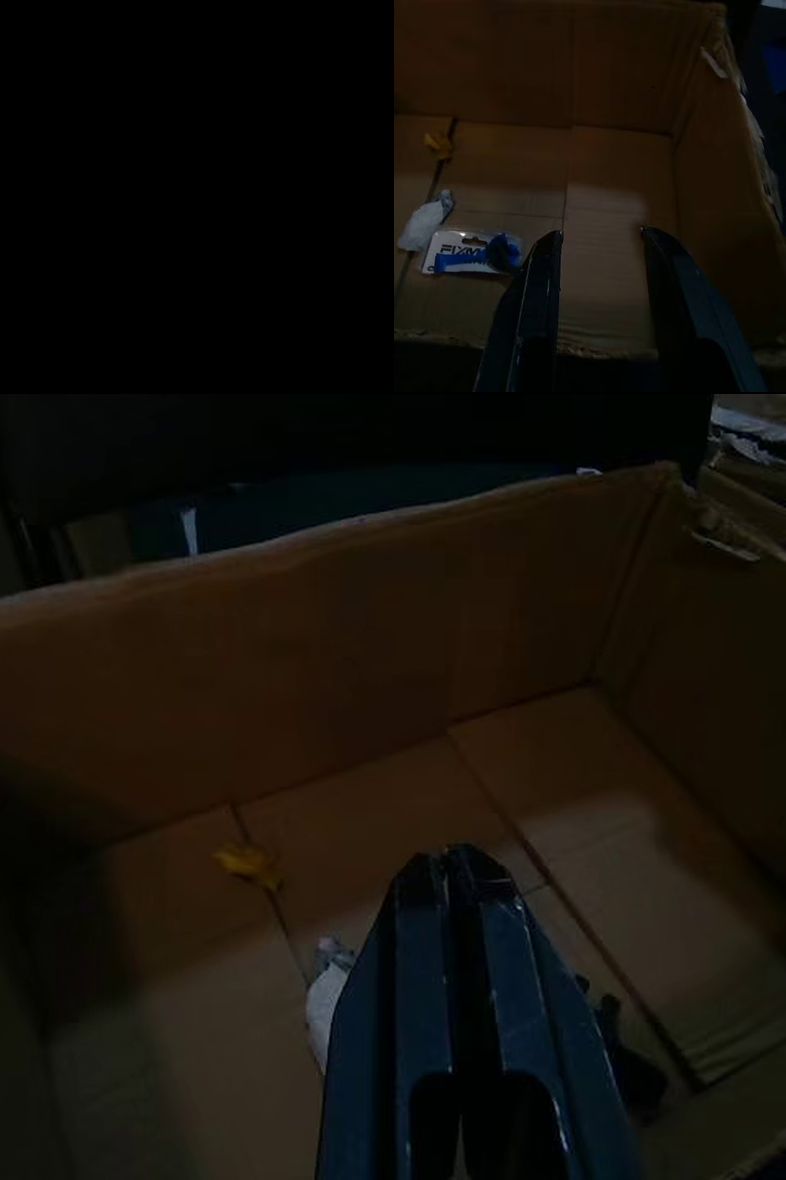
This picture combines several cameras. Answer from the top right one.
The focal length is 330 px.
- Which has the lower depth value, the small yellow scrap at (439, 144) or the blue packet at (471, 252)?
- the blue packet
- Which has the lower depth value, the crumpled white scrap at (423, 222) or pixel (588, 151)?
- the crumpled white scrap at (423, 222)
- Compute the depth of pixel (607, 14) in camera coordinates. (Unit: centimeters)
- 31.0 centimeters
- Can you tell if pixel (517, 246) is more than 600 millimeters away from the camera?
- no
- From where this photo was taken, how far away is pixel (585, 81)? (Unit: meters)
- 0.370 meters
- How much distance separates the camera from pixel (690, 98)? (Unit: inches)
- 14.1 inches
